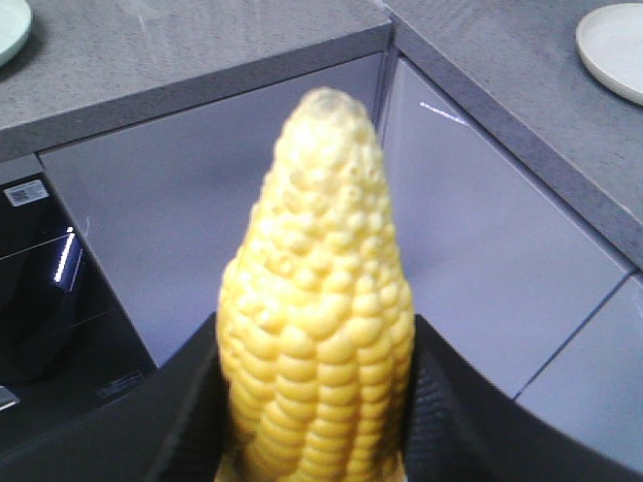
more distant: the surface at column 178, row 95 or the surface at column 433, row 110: The surface at column 433, row 110.
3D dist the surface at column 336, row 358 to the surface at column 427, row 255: 77.2 cm.
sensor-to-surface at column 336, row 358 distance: 8.6 cm.
